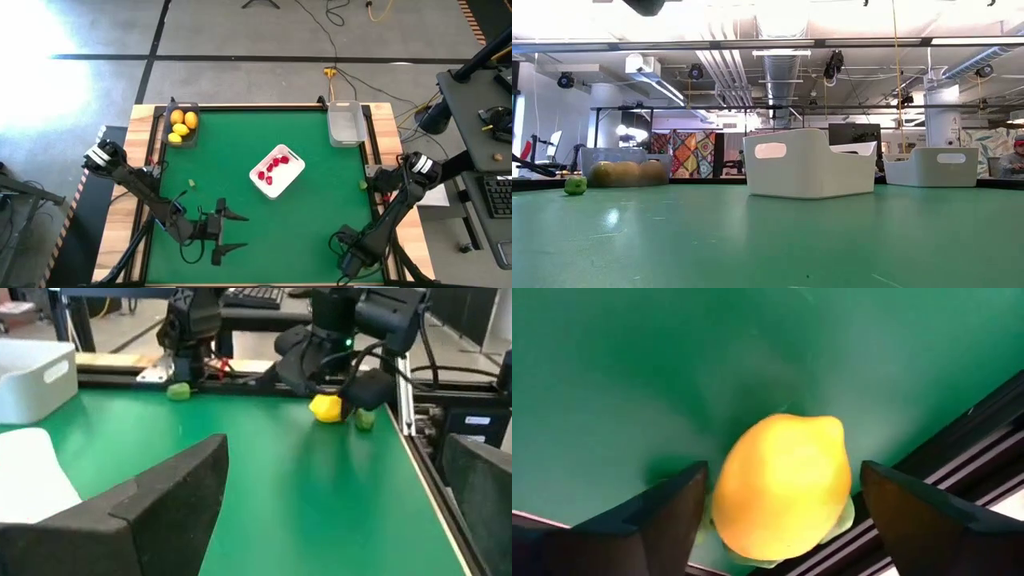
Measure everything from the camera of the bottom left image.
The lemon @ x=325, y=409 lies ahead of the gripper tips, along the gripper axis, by 39.3 centimeters.
